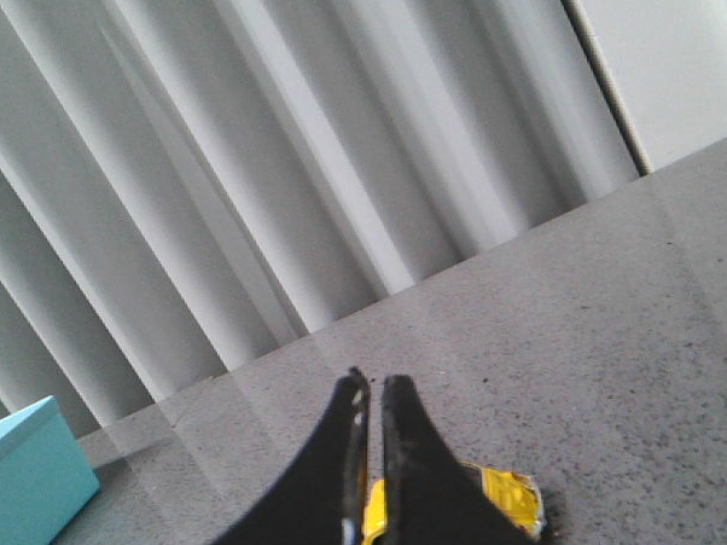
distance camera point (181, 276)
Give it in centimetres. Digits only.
72.7
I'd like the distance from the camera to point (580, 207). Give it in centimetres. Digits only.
63.6
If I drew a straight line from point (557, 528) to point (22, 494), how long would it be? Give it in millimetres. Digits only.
468
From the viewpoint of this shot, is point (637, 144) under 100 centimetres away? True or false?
True
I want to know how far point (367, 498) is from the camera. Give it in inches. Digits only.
3.8
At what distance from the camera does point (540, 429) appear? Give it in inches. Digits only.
12.6
